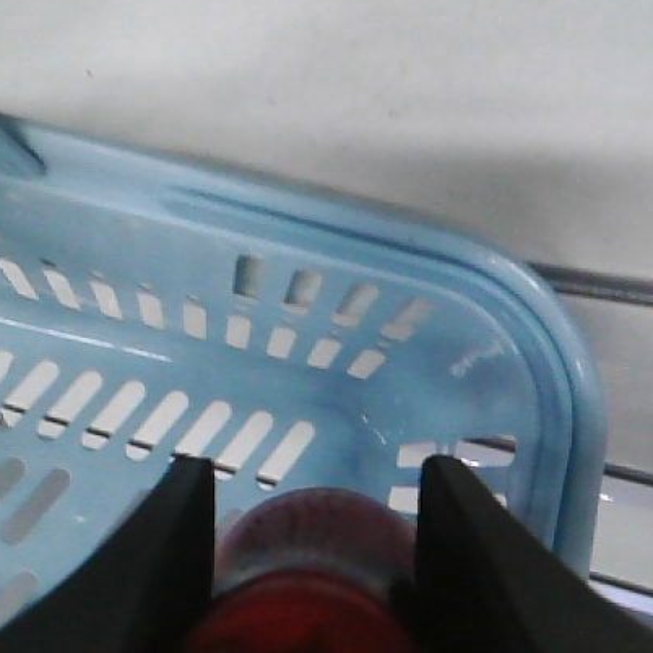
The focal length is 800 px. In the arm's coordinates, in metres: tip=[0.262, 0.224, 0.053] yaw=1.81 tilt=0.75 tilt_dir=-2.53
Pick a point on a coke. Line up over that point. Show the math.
Coke: pixel (307, 624)
Going straight down, the gripper lands at: (316, 512)
Gap right in the image ≈ 0.008 m
Gap up in the image ≈ -0.014 m
Image right, in the arm's axes = (cos(yaw), sin(yaw)) = (cos(1.81), sin(1.81)) = (-0.237, 0.972)
Image up, in the arm's axes = (-sin(yaw), cos(yaw)) = (-0.972, -0.237)
Move = gap right * image right + gap up * image up = 0.008 * (-0.237, 0.972) + (-0.014) * (-0.972, -0.237) = (0.012, 0.011) m
Goal = tip + move = (0.262, 0.224) + (0.012, 0.011) = (0.274, 0.235) m
Length of the move = sqrt(0.012^2 + 0.011^2) = 0.016 m
Lined up to begin with (within 0.02 m)? 0.016 < 0.02, so yes
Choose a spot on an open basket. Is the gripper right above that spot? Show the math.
Open basket: pixel (512, 333)
Going straight down, the gripper lands at: (316, 512)
Gap right in the image ≈ 0.028 m
Gap up in the image ≈ 0.040 m
Image right, in the arm's axes = (cos(yaw), sin(yaw)) = (cos(1.81), sin(1.81)) = (-0.237, 0.972)
Image up, in the arm's axes = (-sin(yaw), cos(yaw)) = (-0.972, -0.237)
Move = gap right * image right + gap up * image up = 0.028 * (-0.237, 0.972) + 0.040 * (-0.972, -0.237) = (-0.046, 0.018) m
Goal = tip + move = (0.262, 0.224) + (-0.046, 0.018) = (0.216, 0.242) m
Length of the move = sqrt((-0.046)^2 + 0.018^2) = 0.049 m
Lined up (within 0.02 m)? 0.049 >= 0.02, so no
